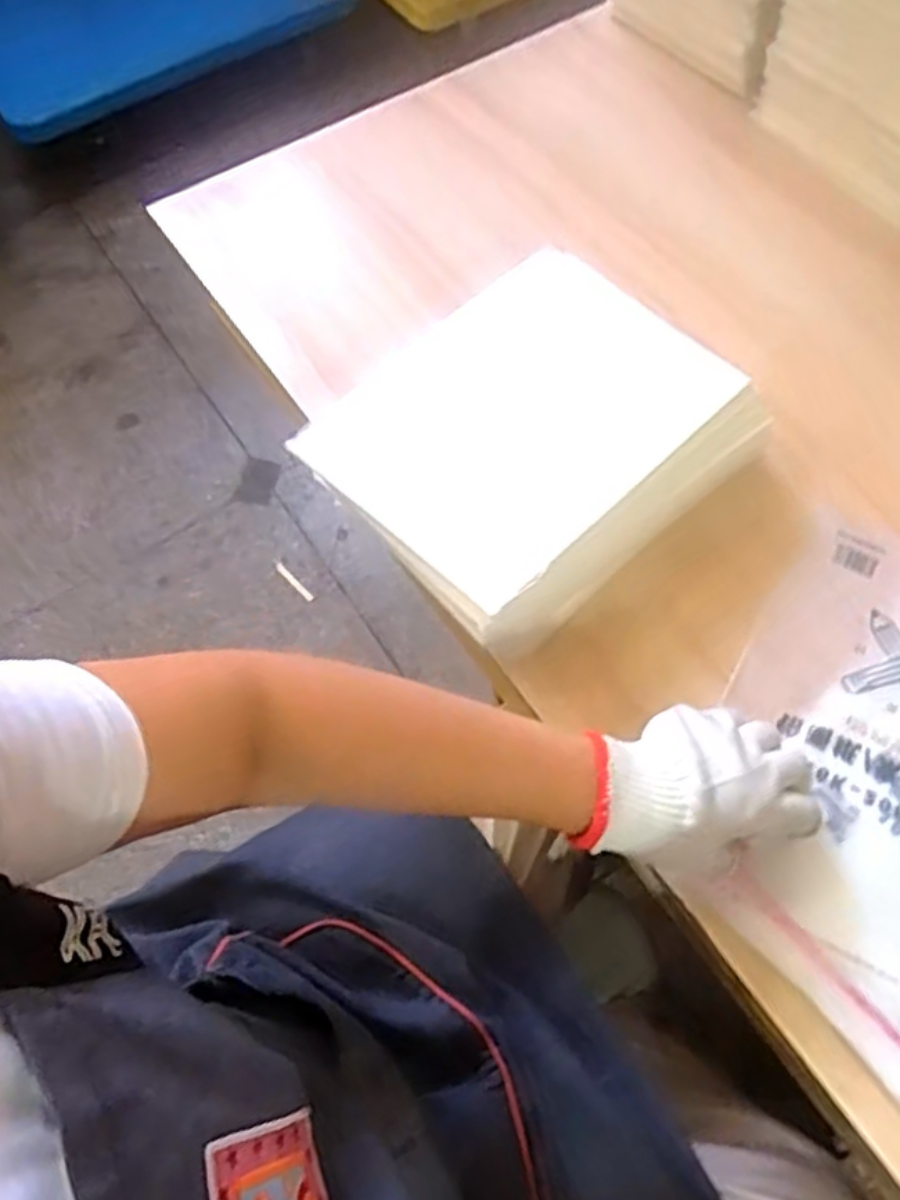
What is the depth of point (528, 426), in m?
0.57
